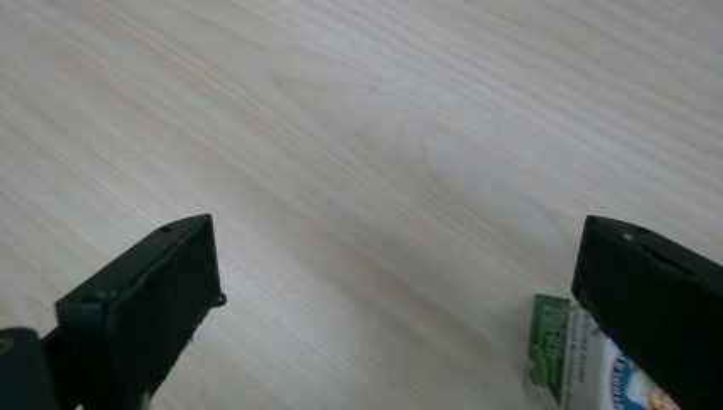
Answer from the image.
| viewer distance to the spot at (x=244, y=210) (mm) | 199 |
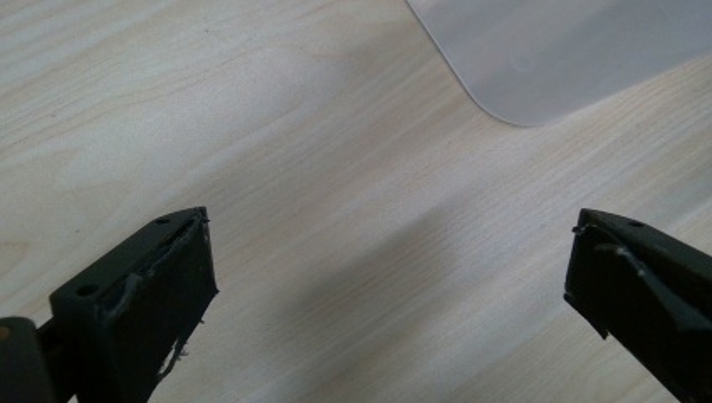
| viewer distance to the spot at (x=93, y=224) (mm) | 135 |
